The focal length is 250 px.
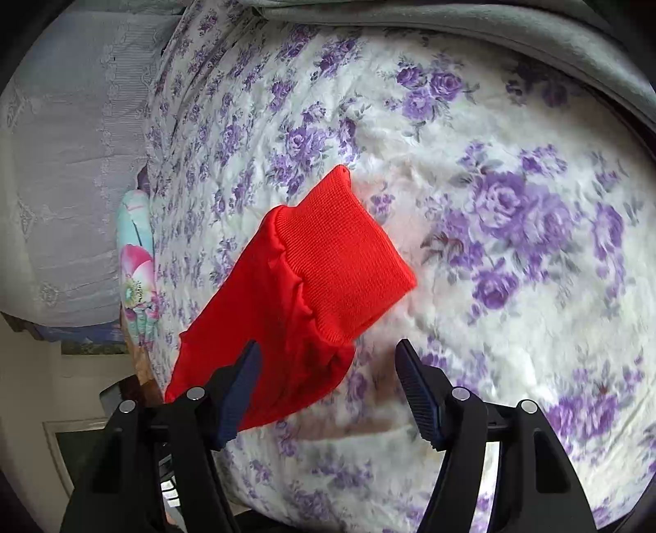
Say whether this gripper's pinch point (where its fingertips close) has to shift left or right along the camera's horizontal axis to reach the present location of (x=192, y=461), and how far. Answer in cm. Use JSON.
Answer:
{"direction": "left", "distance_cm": 3.7}

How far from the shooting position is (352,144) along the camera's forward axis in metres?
0.14

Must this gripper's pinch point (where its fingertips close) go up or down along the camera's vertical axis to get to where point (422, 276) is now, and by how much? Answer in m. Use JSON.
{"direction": "up", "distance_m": 0.038}

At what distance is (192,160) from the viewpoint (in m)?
0.38

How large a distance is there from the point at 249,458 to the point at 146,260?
0.59m

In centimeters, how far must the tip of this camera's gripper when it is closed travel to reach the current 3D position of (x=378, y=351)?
2.8

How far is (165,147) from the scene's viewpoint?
1.546ft

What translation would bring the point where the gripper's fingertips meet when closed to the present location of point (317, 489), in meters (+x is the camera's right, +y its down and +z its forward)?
(-0.011, 0.153, 0.039)

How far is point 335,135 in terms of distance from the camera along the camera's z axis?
0.15m

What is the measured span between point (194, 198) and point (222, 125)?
0.414 ft

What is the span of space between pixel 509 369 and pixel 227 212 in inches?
11.34

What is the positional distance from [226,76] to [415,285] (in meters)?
0.43

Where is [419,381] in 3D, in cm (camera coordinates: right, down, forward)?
(3.3, 3.8, 8.4)

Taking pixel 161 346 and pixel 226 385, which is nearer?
pixel 226 385

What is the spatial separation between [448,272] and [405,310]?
31mm

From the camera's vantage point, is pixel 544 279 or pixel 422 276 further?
pixel 422 276

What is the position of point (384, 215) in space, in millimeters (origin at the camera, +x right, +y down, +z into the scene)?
(29, -34, 128)

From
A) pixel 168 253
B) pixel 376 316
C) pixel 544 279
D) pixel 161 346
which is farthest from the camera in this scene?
pixel 161 346

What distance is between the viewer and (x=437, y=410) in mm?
69

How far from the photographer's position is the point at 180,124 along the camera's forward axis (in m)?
0.41

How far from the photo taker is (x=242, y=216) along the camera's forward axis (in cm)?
23.9

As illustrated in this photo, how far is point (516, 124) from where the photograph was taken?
0.245 ft

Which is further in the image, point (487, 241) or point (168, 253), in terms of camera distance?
point (168, 253)

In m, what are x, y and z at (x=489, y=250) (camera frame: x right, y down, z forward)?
(0.068, -0.012, 0.091)

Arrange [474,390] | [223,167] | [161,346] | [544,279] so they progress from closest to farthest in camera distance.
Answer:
[544,279]
[474,390]
[223,167]
[161,346]

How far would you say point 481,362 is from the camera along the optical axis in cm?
9.3

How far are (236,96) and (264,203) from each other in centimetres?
20.0
